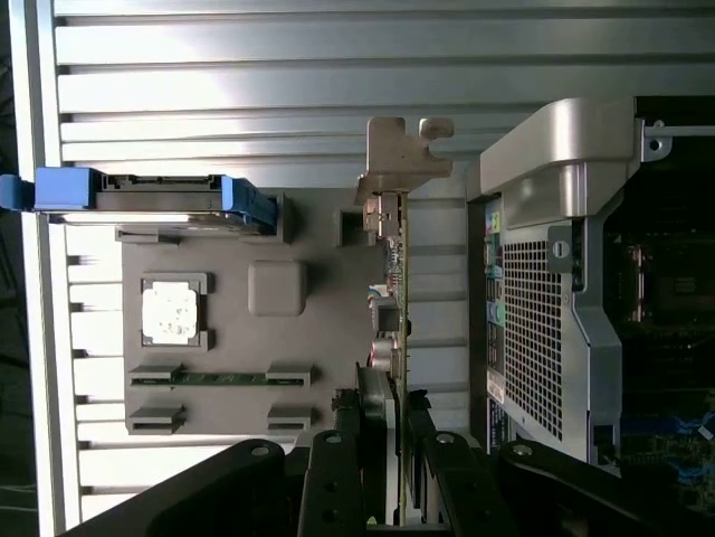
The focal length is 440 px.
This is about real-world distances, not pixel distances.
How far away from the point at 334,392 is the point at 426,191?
0.186 metres

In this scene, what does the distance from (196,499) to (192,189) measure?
0.167 meters

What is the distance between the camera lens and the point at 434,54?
36.9 cm

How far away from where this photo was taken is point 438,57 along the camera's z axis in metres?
0.369

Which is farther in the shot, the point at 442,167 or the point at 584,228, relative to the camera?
the point at 584,228

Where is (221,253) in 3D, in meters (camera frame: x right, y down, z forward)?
(-0.112, -0.017, 0.367)

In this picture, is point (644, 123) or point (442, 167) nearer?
point (442, 167)

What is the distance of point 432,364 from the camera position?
0.378 metres

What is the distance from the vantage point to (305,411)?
1.194 ft

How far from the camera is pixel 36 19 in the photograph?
36.8 centimetres

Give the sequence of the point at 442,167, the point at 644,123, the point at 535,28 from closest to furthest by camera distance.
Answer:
the point at 442,167, the point at 644,123, the point at 535,28

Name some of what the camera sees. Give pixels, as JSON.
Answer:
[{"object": "gpu", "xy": [400, 281]}]

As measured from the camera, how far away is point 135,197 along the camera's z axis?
21.6 cm

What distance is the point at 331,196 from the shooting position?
36.8 centimetres

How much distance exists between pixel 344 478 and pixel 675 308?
0.380 m

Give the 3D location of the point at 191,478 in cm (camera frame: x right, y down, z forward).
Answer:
(-3.3, 4.1, 8.7)

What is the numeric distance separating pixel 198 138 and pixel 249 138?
0.044m

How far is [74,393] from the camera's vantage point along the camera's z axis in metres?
0.376
